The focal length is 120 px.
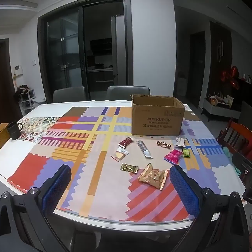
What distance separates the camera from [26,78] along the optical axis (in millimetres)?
1563

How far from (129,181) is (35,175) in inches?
14.19

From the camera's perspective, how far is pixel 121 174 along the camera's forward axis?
0.372m

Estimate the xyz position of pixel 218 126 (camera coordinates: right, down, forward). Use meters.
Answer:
(1.971, -0.007, 1.970)

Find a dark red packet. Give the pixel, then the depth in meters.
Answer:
[126,141], 0.493 meters

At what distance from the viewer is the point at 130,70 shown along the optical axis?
4.961 ft

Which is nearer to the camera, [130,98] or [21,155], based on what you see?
[21,155]

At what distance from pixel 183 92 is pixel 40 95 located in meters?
3.875

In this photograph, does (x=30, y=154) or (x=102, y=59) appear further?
(x=102, y=59)

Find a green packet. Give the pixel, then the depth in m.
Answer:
(186, 152), 0.435 m

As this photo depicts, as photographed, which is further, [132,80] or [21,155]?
[132,80]

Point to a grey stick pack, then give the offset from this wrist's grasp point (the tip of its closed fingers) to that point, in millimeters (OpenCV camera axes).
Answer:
[144,148], offset (78, 48, 327)

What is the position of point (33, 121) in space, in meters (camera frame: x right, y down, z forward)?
(-0.709, -0.048, 0.723)

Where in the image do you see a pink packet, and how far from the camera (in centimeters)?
(173, 155), 40.9 centimeters

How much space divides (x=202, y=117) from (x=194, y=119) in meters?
2.070

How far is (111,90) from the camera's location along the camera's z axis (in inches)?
38.66

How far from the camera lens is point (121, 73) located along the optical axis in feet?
5.530

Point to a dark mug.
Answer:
[14,130]

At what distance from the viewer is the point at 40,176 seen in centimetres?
33.3

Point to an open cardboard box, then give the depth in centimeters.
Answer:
(158,120), 50.4 centimeters

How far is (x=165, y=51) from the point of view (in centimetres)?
131.6

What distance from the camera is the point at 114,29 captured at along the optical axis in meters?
1.387

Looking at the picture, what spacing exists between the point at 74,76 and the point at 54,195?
201.7 centimetres
